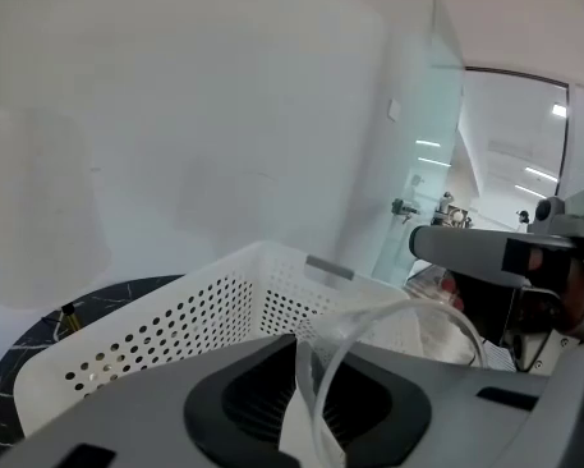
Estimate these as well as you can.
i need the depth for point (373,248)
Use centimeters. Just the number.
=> 98.7
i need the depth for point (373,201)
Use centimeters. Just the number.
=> 95.2
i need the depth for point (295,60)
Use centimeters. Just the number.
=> 46.2
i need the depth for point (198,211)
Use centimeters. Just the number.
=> 49.4
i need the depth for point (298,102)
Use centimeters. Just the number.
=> 52.7
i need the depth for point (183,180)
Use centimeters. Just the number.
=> 44.2
